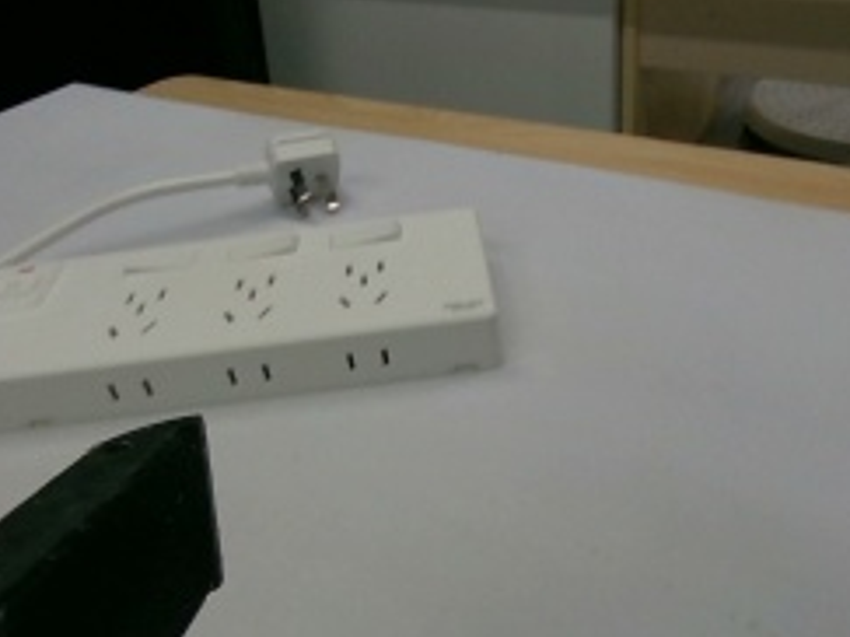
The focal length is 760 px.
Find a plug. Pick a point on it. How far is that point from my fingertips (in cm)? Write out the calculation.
Where the fingertips would meet: at (555, 449), depth ~ 11.2 cm
Plug: at (299, 152), depth ~ 38.2 cm
Ahead = object depth - fingertip depth = 38.2 - 11.2 = 27.0 cm
Right of the fingertips ~ -10.7 cm
Down from the fingertips ~ -13.0 cm
Straight-line distance = sqrt(ahead**2 + right**2 + down**2) = sqrt(27.0**2 + (-10.7)**2 + (-13.0)**2) = 31.8 cm
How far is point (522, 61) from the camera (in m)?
1.505
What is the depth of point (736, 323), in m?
0.297
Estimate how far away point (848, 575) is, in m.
0.206
